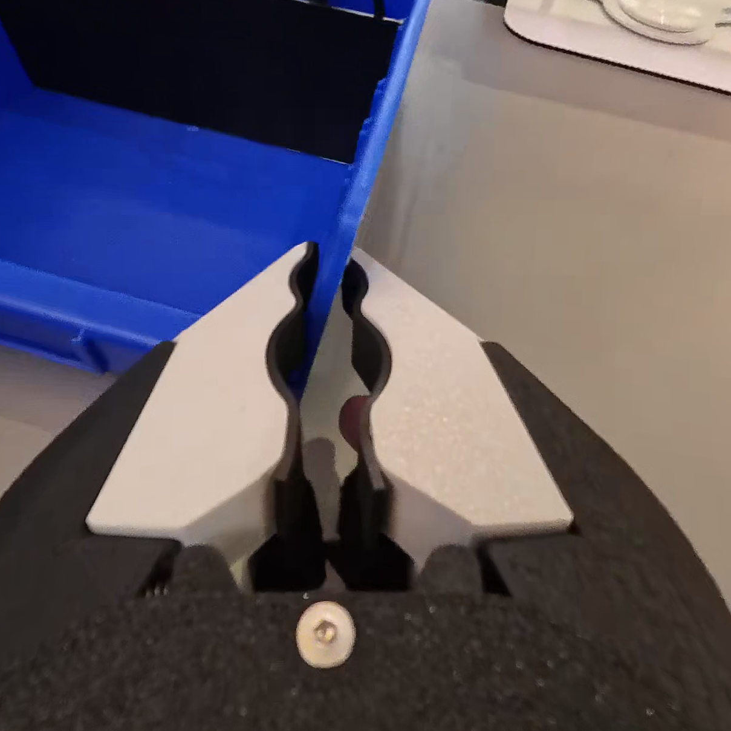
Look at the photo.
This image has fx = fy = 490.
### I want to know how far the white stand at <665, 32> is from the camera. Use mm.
around 346 mm

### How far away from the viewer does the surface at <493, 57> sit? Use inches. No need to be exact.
around 12 in

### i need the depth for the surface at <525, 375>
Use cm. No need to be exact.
around 9 cm

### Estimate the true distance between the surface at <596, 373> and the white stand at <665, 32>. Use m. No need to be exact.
around 0.31 m

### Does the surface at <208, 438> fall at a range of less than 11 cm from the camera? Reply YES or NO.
YES

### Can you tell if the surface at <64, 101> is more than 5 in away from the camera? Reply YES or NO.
YES

